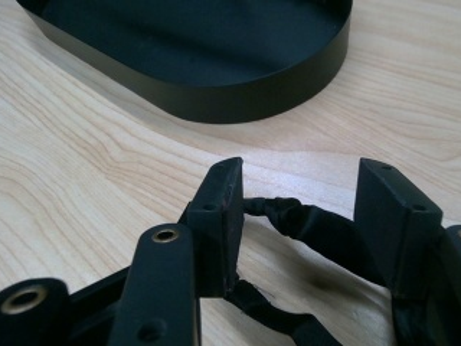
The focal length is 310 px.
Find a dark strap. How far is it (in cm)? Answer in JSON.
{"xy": [307, 224], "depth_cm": 10.8}
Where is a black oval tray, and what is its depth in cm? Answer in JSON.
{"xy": [226, 61], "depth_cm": 21.6}
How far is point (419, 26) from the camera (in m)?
0.22
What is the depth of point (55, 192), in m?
0.17
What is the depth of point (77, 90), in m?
0.22
